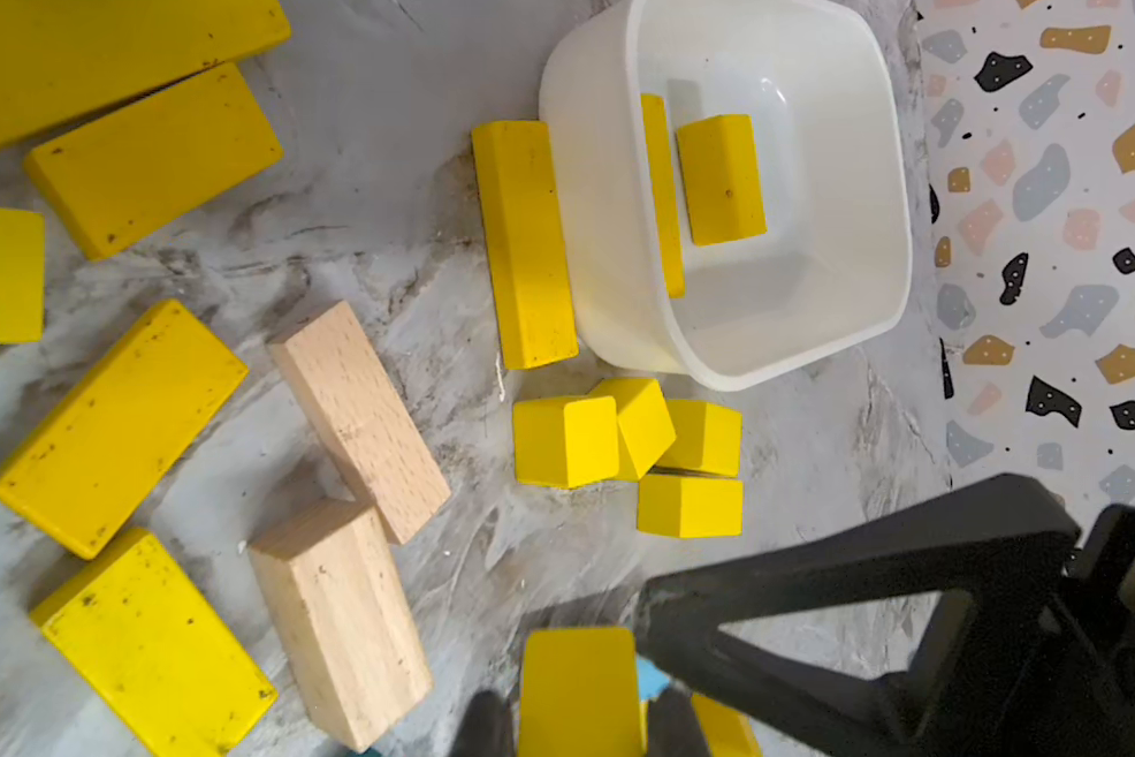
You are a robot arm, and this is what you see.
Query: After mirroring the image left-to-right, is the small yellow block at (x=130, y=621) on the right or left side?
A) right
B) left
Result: A) right
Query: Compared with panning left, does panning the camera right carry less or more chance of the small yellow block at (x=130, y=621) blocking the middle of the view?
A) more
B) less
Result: B) less
